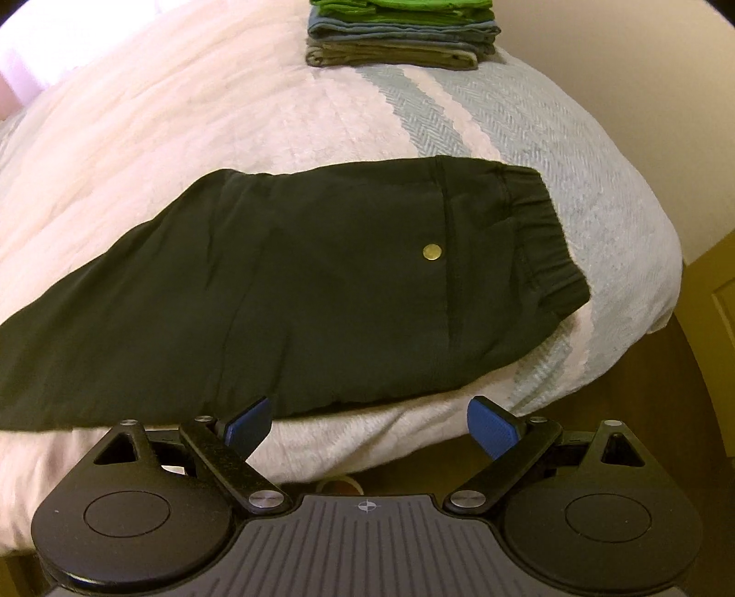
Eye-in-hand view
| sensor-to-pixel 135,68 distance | 52.5 cm |
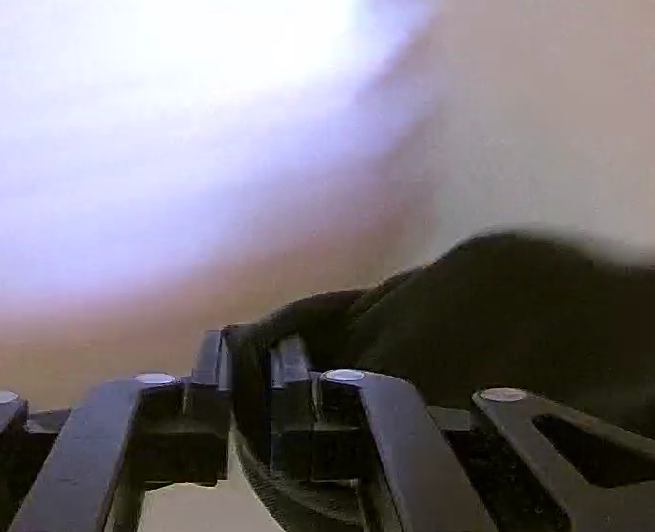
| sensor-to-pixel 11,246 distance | 124.0 cm |
